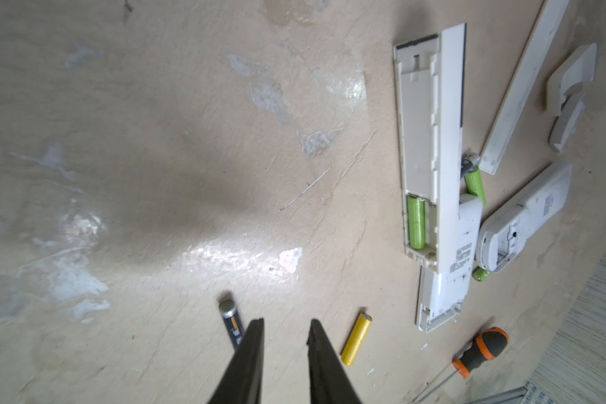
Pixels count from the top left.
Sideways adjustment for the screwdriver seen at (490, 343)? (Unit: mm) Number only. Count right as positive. 266
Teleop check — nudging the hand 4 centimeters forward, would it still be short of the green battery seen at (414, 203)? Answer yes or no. Yes
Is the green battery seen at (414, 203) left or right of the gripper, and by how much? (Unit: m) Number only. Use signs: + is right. 0.096
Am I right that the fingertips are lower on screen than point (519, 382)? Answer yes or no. No
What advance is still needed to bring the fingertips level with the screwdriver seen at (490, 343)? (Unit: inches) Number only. 4.9
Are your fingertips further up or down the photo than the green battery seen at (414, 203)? Down
